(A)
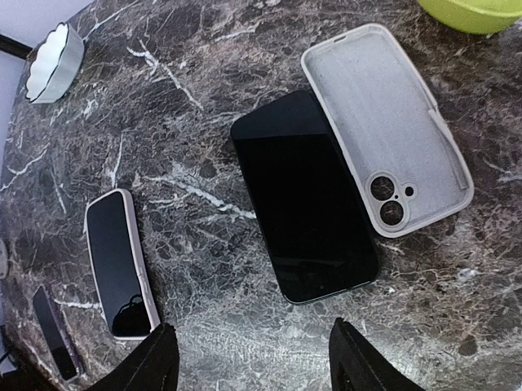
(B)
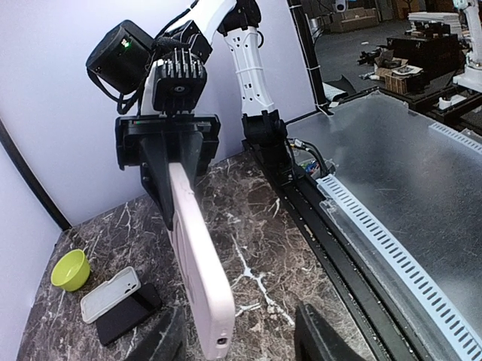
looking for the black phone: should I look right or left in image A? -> left
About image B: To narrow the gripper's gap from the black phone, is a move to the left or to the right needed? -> left
